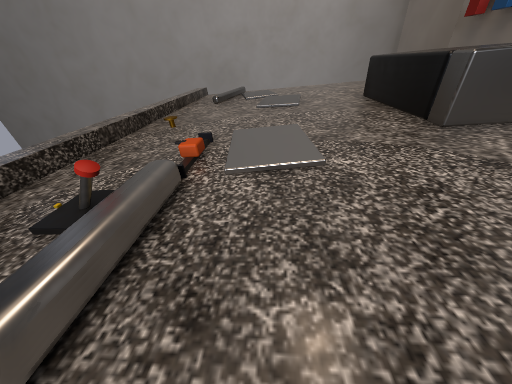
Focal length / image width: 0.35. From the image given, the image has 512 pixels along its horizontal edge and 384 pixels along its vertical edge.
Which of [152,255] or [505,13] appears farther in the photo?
[505,13]

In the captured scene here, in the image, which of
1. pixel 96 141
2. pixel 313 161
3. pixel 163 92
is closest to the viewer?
pixel 313 161

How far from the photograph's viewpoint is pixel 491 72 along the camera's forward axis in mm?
472

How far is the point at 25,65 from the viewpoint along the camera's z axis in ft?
8.607

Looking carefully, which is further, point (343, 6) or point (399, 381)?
point (343, 6)

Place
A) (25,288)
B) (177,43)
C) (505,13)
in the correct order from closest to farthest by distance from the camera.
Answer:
(25,288), (505,13), (177,43)

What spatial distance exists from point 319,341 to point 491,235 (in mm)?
251

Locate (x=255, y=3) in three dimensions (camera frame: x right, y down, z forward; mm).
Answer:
(-5, -2035, 2114)

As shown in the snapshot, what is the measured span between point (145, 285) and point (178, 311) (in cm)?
5.6

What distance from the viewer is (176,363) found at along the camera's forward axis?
159 mm

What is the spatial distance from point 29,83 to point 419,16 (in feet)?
15.775

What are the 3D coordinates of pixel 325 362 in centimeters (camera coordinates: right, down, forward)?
(5.4, 13.1, 15.1)

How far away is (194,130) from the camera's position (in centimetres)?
76.5

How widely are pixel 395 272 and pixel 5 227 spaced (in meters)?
0.593

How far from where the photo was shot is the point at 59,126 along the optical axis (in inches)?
120.78

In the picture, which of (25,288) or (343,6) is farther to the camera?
(343,6)

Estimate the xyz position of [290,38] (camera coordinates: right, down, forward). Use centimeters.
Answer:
(39.7, -176.8, 225.5)

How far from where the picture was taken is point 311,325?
0.173 m

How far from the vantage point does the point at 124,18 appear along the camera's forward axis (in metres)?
2.269

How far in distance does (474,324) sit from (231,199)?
1.005 ft

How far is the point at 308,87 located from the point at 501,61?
4.047 feet

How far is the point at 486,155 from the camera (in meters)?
0.397

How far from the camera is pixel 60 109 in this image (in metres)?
2.917
